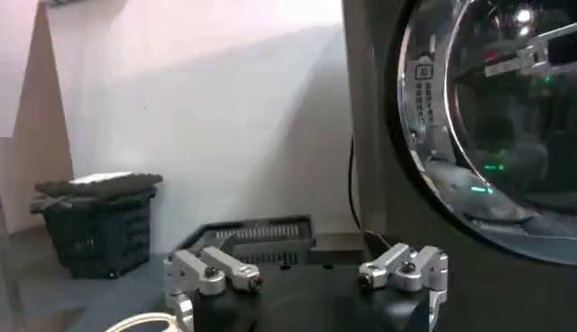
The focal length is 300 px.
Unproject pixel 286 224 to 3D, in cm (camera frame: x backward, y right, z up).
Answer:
(-110.4, -1.1, -20.1)

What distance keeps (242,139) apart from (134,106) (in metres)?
0.613

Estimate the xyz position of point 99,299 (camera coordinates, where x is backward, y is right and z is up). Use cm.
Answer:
(-114.7, -73.7, -50.2)

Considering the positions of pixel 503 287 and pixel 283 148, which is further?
pixel 283 148

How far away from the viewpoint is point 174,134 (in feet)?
4.860

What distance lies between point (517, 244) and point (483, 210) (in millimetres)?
68

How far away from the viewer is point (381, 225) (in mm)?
541

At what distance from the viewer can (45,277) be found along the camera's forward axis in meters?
1.447

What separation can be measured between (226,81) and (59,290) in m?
1.171

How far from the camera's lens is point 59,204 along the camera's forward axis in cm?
123.0

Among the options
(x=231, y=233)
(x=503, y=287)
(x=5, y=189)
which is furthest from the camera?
(x=5, y=189)

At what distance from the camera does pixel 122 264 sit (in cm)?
132.8

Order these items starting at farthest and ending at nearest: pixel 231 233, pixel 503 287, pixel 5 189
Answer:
pixel 5 189 → pixel 231 233 → pixel 503 287

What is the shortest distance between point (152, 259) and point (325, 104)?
1.157 meters

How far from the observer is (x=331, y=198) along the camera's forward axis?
134.0 cm

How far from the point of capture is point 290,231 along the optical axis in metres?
1.098

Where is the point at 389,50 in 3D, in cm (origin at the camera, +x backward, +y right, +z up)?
(-46.7, 15.9, 18.7)

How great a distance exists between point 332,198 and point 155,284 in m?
0.827

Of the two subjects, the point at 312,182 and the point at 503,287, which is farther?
the point at 312,182

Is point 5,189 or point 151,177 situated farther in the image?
point 5,189

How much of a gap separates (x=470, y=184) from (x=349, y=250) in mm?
885

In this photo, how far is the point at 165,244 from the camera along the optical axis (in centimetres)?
158.5

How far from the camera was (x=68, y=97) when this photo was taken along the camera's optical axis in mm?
1615
